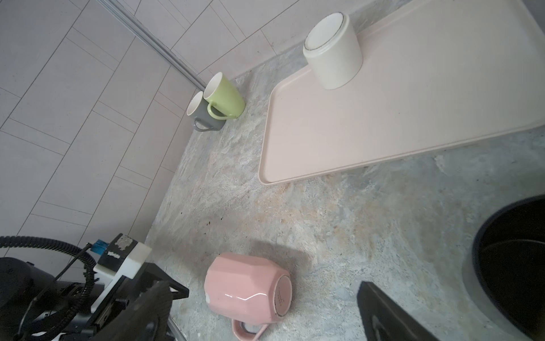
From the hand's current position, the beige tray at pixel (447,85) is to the right.
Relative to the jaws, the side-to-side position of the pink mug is 24mm to the left.
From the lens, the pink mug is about 259mm away.
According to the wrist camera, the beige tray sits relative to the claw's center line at 80mm up.
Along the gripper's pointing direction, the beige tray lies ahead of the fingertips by 220mm.
